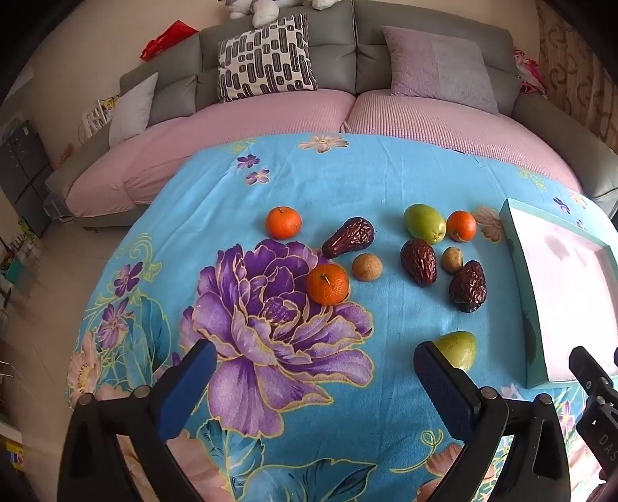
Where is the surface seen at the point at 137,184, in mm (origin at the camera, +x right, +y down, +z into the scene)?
(-615, -307, 621)

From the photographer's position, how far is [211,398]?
162 mm

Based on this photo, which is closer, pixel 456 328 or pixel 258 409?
pixel 258 409

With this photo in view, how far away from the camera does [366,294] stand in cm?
21.0

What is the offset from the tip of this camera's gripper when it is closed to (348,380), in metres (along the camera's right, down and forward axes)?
(0.027, 0.048, 0.038)

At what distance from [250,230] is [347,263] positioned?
122 mm

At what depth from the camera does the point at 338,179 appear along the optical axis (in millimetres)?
315

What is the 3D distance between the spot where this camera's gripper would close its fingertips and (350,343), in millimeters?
68

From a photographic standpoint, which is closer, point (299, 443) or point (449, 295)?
point (299, 443)

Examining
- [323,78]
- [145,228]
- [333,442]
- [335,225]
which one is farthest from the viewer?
[323,78]

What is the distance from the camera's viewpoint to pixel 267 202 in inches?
11.76

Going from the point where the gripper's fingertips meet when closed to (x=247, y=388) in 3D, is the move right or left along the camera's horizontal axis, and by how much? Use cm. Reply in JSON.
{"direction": "left", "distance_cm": 5.2}

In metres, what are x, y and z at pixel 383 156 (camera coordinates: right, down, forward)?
(0.114, -0.189, 0.342)

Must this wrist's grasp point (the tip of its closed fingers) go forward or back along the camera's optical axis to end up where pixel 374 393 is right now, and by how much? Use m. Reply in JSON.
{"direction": "forward", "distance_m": 0.029}

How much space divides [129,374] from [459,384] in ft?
0.91

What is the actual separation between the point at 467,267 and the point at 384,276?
0.273 feet

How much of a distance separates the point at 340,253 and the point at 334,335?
0.08 m

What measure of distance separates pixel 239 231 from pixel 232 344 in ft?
0.46

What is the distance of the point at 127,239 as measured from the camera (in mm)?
285

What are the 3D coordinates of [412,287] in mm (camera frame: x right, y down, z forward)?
(93, 14, 208)

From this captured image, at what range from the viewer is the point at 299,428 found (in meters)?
0.15

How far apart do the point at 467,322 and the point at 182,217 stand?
1.219 feet

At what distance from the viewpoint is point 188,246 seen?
0.26 meters

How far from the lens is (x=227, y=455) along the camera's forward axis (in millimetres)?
133

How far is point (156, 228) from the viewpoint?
288 millimetres

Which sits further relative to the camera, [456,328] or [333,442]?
[456,328]

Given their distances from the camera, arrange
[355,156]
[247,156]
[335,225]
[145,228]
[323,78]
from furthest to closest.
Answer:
1. [323,78]
2. [247,156]
3. [355,156]
4. [145,228]
5. [335,225]
